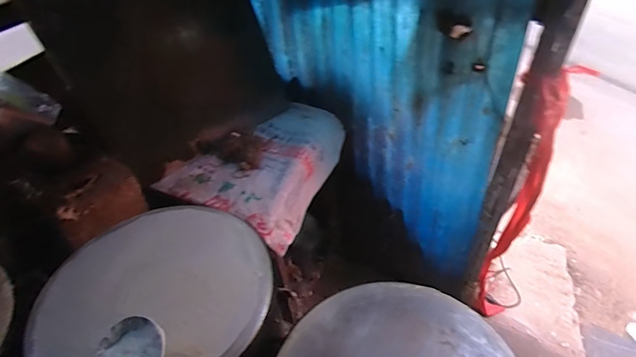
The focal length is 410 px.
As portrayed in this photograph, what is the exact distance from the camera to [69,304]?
653 millimetres

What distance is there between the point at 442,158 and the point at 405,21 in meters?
0.38

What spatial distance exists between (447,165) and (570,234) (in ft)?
4.75

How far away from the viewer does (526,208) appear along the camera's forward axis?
3.573 feet

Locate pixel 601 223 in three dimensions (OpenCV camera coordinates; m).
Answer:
(1.586, 0.254, 2.186)

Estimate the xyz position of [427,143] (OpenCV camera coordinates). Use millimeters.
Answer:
(300, -95, 1108)

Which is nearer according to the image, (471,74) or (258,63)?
(471,74)

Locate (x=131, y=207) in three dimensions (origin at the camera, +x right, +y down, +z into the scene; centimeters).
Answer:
(-43.4, 6.9, 98.4)

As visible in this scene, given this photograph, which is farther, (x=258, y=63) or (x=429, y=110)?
(x=258, y=63)

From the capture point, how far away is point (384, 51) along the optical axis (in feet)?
3.35

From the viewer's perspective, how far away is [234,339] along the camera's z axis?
1.991ft

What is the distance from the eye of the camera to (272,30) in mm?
1209

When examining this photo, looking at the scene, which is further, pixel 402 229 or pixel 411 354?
pixel 402 229

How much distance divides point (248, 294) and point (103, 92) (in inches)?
30.66

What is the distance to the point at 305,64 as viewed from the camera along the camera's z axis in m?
1.23

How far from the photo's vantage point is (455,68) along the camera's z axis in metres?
0.93

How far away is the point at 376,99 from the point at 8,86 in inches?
34.50

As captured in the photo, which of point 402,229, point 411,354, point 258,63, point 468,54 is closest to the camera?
point 411,354

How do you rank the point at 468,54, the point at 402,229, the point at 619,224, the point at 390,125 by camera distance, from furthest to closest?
the point at 619,224 > the point at 402,229 > the point at 390,125 > the point at 468,54

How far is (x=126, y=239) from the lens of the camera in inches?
29.82

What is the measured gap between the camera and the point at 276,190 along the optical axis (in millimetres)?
1022

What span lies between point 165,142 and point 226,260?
0.65m

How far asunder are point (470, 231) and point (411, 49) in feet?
2.01
